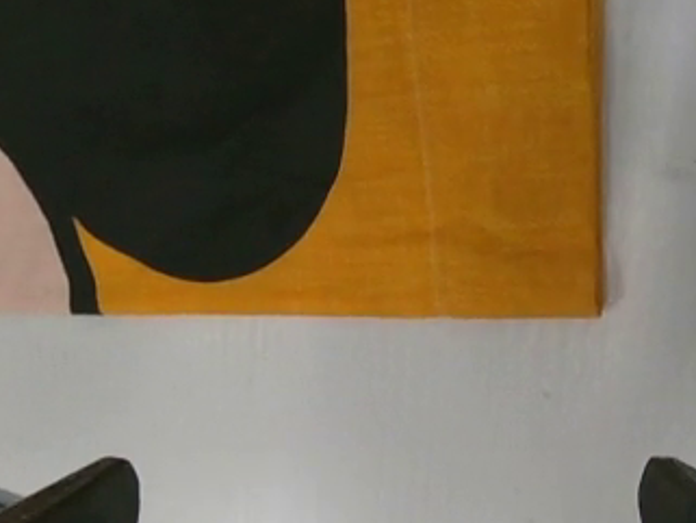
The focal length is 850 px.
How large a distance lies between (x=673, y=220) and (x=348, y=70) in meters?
0.095

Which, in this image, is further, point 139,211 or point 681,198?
point 139,211

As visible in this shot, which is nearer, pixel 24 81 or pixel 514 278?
pixel 514 278

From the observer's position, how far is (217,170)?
0.264 meters

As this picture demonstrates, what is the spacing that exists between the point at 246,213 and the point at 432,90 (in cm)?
7.1

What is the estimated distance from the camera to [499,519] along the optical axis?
0.843 feet

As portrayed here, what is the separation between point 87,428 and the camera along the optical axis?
32.1 cm

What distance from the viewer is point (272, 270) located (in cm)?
26.5

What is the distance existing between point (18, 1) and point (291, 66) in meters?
0.095

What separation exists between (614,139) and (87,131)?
0.163m

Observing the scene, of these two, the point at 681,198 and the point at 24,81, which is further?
the point at 24,81

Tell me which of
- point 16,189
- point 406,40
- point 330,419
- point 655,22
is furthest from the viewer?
point 16,189

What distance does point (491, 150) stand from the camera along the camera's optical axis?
8.90 inches

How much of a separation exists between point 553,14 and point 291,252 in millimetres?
101

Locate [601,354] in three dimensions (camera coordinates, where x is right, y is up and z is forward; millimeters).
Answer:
(70, -26, 228)

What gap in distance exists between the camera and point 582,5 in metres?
0.207

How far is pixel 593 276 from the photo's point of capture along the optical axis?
0.731ft

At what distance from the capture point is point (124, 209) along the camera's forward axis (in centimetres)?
28.2

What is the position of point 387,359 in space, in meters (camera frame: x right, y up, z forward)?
(0.012, -0.030, 0.257)

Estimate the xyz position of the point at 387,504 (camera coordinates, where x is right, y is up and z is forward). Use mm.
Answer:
(13, -80, 273)

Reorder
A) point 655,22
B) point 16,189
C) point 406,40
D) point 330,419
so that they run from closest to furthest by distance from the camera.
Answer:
point 655,22, point 406,40, point 330,419, point 16,189

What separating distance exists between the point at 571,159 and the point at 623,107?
18 mm

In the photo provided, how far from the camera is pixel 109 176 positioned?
28.2cm
